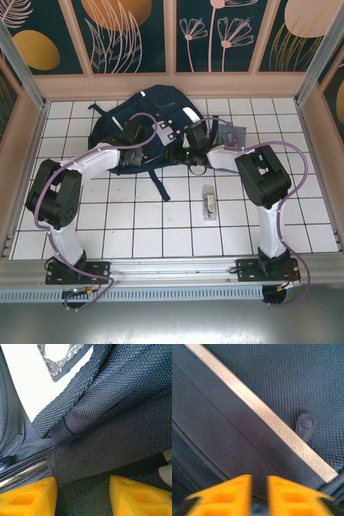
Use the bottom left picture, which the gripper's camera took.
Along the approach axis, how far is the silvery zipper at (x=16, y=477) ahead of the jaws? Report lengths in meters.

0.012 m

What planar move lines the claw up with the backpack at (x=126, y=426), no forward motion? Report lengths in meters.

right: 0.019 m, up: 0.046 m

